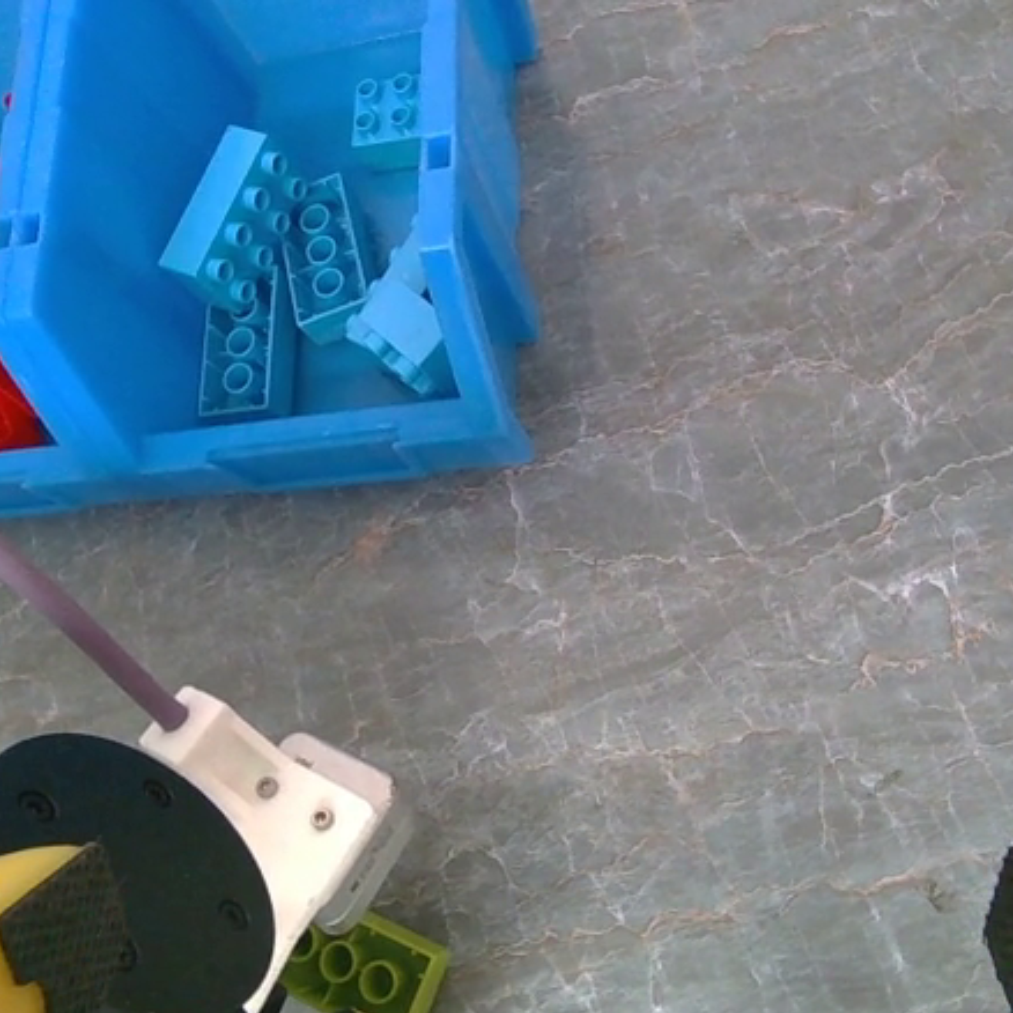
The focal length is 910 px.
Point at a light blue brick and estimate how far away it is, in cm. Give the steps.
Position in the image: (239, 213)
Endpoints: (199, 295), (276, 149)
Size in the image = sqrt((276 - 199)^2 + (295 - 149)^2) = 165 px
True size: about 6.4 cm
Depth = focal length * true size / size in the image = 910 * 6.4 / 165 = 35.3 cm
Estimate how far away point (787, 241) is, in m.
0.351
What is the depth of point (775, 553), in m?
0.324
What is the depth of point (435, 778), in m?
0.334
